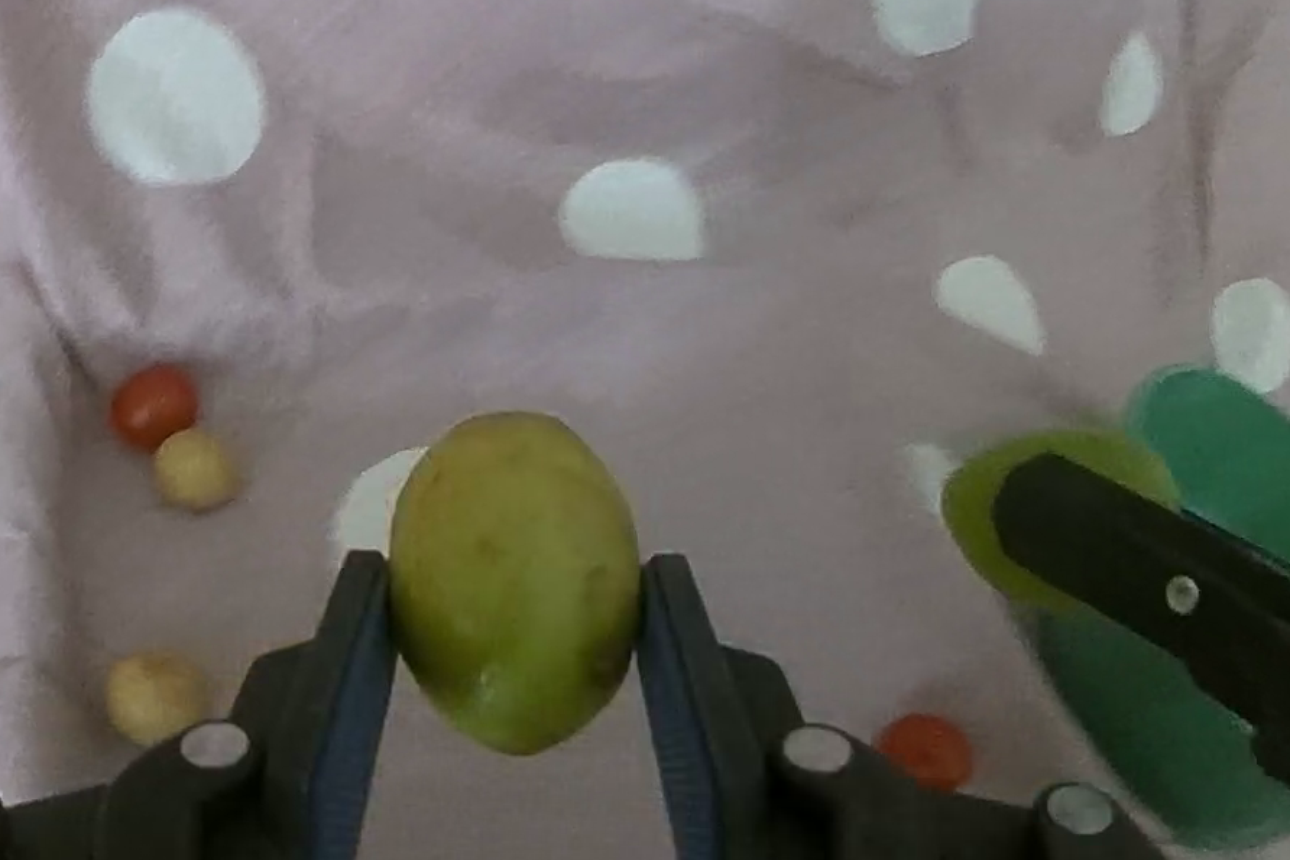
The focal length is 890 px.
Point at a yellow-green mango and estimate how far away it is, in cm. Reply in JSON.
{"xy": [515, 575], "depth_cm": 10.3}
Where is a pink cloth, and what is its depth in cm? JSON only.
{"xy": [378, 20], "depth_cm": 31.6}
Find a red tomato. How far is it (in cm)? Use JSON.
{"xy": [151, 403], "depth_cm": 26.1}
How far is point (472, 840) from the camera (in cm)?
20.8
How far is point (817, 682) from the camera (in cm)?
25.8
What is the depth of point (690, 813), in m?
0.08
